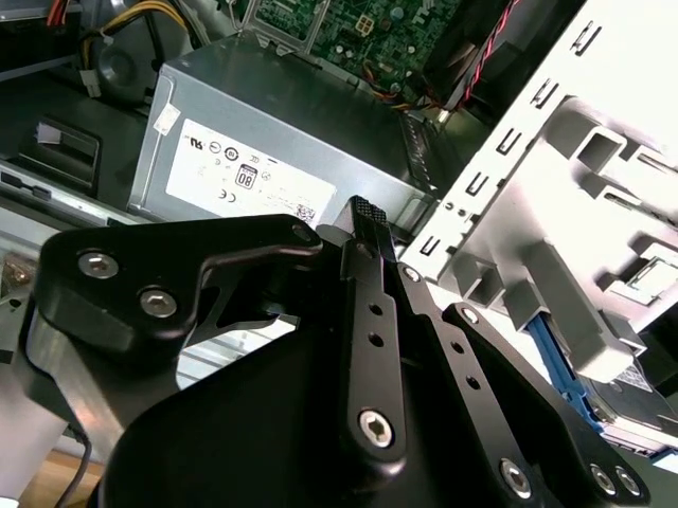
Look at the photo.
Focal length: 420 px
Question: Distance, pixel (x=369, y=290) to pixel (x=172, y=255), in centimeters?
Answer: About 4.4 centimeters apart.

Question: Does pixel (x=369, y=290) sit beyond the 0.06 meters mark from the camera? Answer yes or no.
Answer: yes

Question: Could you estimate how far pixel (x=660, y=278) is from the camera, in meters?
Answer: It's 0.392 meters away.

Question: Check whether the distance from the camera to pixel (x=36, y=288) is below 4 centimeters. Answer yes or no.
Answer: no

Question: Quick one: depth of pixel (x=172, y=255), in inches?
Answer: 3.3 inches or so.

